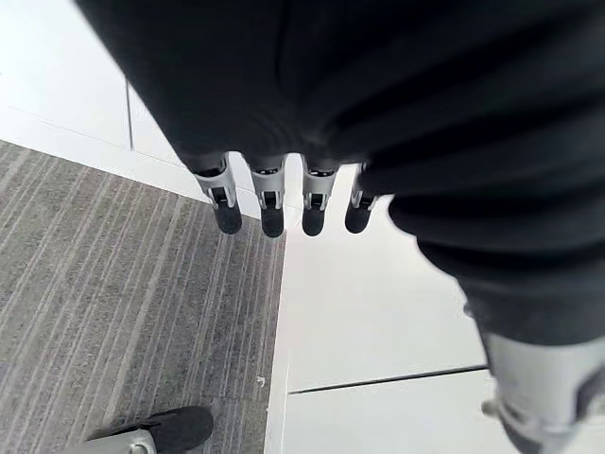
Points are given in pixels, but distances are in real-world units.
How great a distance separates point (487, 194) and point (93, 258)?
682 mm

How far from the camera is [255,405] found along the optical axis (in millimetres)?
560

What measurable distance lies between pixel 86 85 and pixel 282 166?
0.507 meters

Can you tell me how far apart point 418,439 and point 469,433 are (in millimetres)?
51

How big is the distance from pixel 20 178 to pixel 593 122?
82.3cm

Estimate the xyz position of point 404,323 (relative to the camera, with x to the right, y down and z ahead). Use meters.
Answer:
(0.091, 0.083, 0.269)

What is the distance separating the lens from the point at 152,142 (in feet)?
1.801

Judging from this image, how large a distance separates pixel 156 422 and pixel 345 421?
1.090 ft

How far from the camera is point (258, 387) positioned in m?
0.576

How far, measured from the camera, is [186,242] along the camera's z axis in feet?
2.137

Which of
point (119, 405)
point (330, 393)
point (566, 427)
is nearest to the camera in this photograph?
point (566, 427)

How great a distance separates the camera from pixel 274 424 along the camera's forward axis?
514 millimetres

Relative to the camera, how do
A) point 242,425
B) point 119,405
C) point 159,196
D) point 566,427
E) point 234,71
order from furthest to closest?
point 159,196 → point 242,425 → point 119,405 → point 566,427 → point 234,71

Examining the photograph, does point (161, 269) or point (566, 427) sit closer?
point (566, 427)

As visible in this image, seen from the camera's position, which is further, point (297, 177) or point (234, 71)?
point (297, 177)

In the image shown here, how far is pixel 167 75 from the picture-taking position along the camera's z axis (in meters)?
0.062

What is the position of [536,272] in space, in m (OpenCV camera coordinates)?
(0.053, 0.008, 0.065)

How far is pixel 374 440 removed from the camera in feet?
0.879

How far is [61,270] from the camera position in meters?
0.529

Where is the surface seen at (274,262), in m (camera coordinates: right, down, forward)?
(-0.088, 0.066, 0.723)

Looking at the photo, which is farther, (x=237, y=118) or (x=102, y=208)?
(x=102, y=208)

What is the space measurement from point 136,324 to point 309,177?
1.810ft

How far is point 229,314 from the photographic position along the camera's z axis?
619mm
